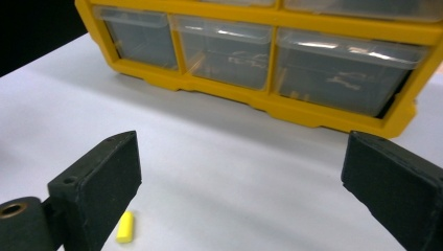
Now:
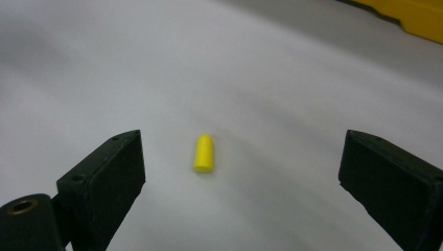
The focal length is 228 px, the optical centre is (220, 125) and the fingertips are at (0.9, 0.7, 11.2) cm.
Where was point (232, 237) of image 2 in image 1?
out of view
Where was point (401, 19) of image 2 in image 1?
[267, 110]
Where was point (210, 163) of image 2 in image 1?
[130, 234]
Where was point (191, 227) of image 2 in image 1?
out of view
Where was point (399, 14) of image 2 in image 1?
[264, 107]
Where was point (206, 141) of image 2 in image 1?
[128, 217]
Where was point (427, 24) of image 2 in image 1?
[280, 112]
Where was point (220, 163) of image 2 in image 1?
[140, 232]
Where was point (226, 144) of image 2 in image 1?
[146, 216]
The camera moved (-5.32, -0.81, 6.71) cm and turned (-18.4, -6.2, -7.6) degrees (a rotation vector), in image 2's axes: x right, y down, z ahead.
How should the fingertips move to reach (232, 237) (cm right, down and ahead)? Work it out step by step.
Same point in image 1: out of view, so can't triangulate
Depth by eye ≈ 12.8 cm
Right of the camera = (x - centre x) * depth / focal length = (232 - 220) * 12.8 / 228 = 0.7 cm
Down from the camera = (y - centre y) * depth / focal length = (237 - 125) * 12.8 / 228 = 6.3 cm
Offset = (right, down, depth) - fingertips = (0.7, 6.3, 12.8) - (0.9, 0.7, 11.2) = (-0.2, 5.6, 1.6) cm
Is that point where the fingertips would close? no
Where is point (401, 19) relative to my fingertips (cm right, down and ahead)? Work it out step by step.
Same point in image 1: (267, 110)
Lens distortion: small
Without the rotation = (267, 110) rotated by (18.4, 6.2, 7.6) degrees = (305, 40)
Parallax in x = 305 - 401 = -96 px
Pixels from centre = 305 - 220 = 85 px
Depth = (focal length * move right - pixels from centre * move ahead) / parallax = (228 * (-5.32) - 85 * 6.71) / (-96) = (-1212.96 - 570.35) / (-96) = -1783.31 / (-96) = 18.6 cm
Right of the camera ≈ 14.9 cm
Down from the camera ≈ -8.7 cm
Offset = (right, down, depth) - fingertips = (14.9, -8.7, 18.6) - (0.9, 0.7, 11.2) = (14.0, -9.4, 7.4) cm
Is that point where the fingertips would close? no
